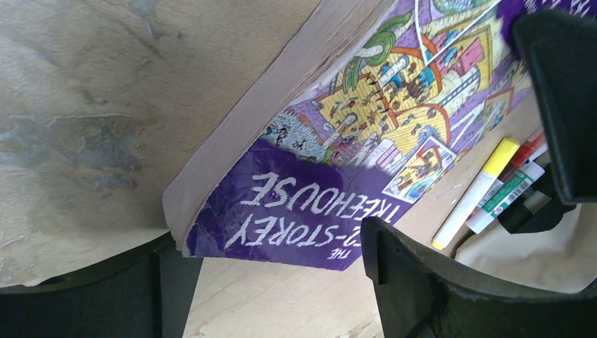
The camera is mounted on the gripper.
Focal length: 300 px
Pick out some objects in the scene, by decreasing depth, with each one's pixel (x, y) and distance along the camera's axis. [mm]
- black plastic object: [517, 218], 281 mm
- green and white marker: [530, 172], 269 mm
- yellow and white marker: [507, 148], 236 mm
- black plastic object: [558, 50], 118 mm

